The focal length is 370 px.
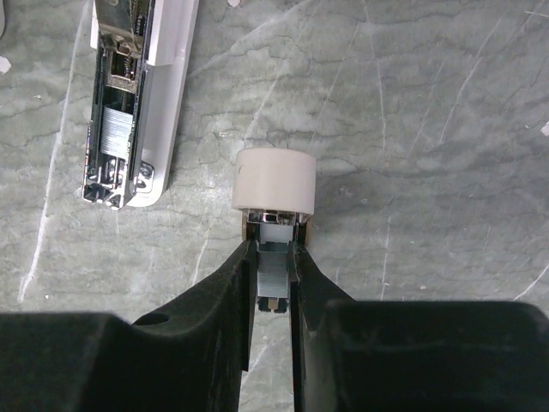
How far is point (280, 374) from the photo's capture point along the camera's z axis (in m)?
0.211

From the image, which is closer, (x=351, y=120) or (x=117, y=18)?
(x=117, y=18)

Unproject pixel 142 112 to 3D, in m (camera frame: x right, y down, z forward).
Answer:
(-0.046, -0.032, 0.131)

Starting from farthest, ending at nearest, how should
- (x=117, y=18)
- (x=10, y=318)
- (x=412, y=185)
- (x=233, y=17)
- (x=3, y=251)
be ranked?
1. (x=3, y=251)
2. (x=412, y=185)
3. (x=233, y=17)
4. (x=117, y=18)
5. (x=10, y=318)

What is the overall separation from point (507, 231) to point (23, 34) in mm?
221

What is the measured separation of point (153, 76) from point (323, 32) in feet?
0.212

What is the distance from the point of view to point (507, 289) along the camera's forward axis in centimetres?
17.9

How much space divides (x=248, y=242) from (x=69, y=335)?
0.109 meters

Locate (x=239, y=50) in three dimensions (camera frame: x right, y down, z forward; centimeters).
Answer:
(-1.3, -6.0, 14.4)

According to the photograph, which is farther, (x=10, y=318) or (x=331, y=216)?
(x=331, y=216)

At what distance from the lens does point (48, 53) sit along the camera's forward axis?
149 mm

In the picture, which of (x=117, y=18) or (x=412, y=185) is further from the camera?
(x=412, y=185)

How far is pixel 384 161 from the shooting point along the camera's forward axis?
15.8 cm

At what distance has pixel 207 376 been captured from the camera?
5.8 cm

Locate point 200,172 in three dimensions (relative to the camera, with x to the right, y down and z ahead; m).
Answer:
(-0.033, -0.015, 0.165)

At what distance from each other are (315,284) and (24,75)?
0.146 m

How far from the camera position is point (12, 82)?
15.5cm

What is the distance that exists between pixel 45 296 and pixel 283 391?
0.463 ft

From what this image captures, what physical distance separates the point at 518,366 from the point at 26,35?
0.184 metres

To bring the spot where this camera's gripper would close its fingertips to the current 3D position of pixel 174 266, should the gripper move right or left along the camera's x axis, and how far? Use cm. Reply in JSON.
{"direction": "left", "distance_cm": 4.9}

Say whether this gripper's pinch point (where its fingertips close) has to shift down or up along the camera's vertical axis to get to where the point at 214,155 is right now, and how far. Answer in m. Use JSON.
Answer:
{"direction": "up", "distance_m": 0.040}

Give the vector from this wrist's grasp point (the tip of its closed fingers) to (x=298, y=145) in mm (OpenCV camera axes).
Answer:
(10, -44, 8)

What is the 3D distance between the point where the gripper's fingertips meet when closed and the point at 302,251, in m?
0.022

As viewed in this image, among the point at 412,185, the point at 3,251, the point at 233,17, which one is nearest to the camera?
the point at 233,17

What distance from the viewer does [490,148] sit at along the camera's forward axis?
152 mm

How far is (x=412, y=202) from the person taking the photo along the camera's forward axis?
16.5 centimetres

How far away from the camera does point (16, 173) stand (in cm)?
17.2
